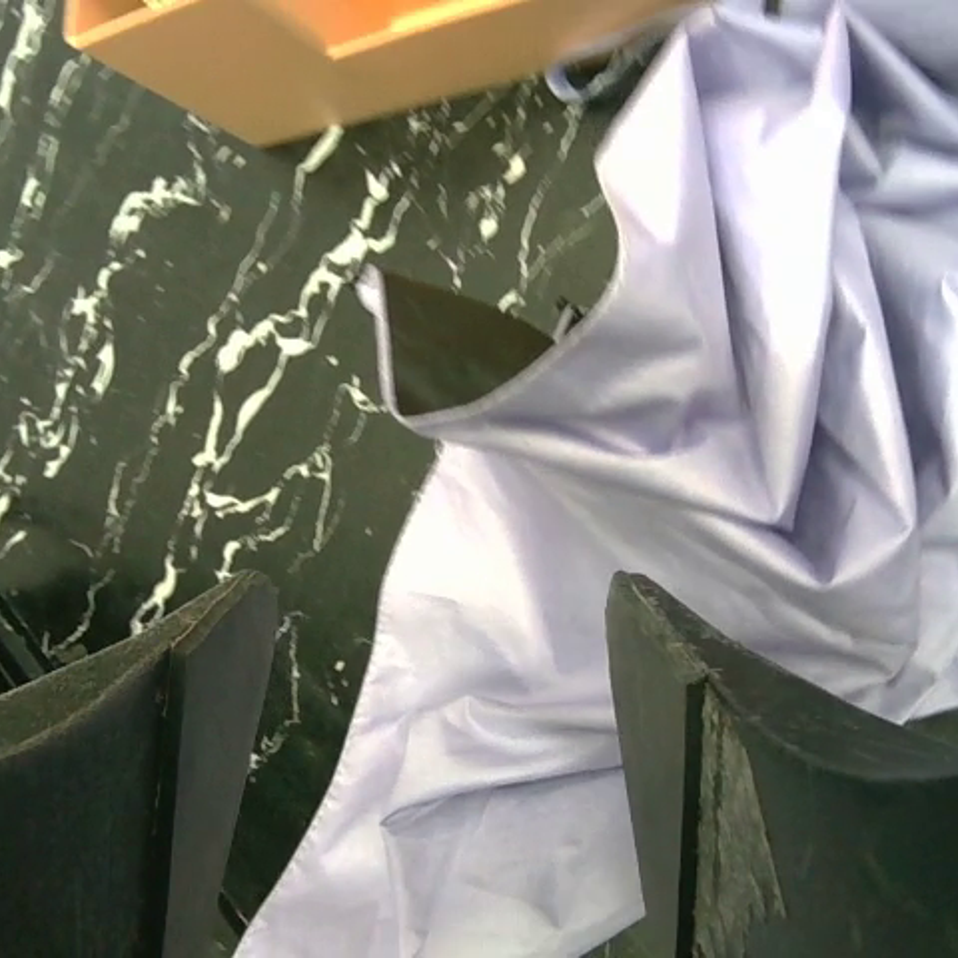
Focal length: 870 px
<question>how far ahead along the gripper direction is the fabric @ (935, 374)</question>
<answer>5.7 cm</answer>
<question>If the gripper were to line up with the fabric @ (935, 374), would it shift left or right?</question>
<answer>right</answer>
